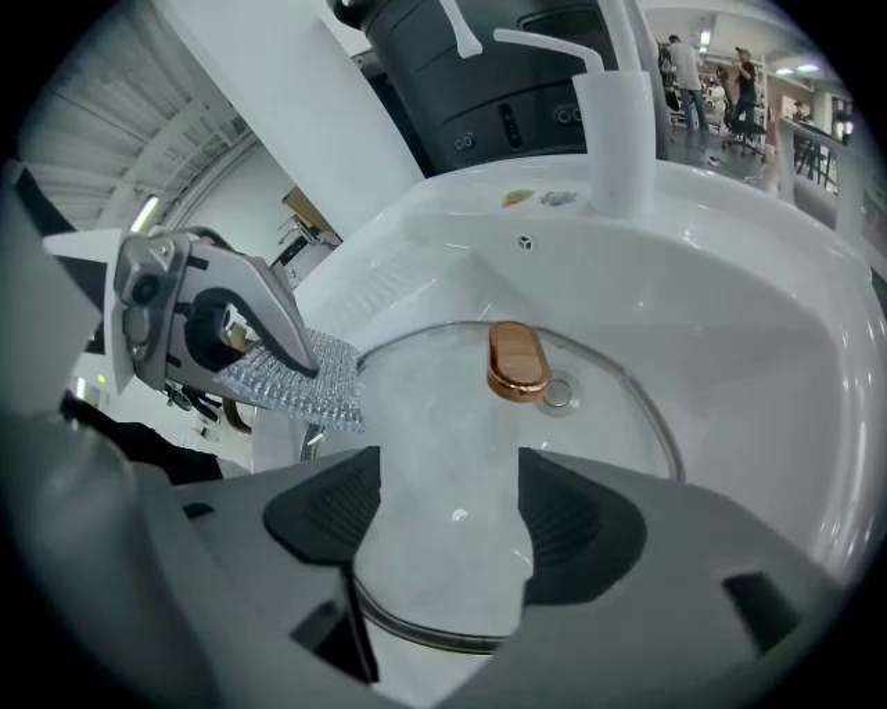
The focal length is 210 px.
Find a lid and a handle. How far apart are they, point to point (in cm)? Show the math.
Lid: at (444, 416), depth ~ 26.3 cm
Handle: at (516, 360), depth ~ 12.1 cm
Offset across the image ~ 9.3 cm
Depth offset = 26.3 - 12.1 = 14.2 cm
Straight-line distance = sqrt(offset across the image**2 + depth offset**2) = sqrt(9.3**2 + 14.2**2) = 17.0 cm
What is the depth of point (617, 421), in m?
0.191
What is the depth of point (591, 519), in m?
0.044
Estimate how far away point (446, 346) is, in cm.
28.9
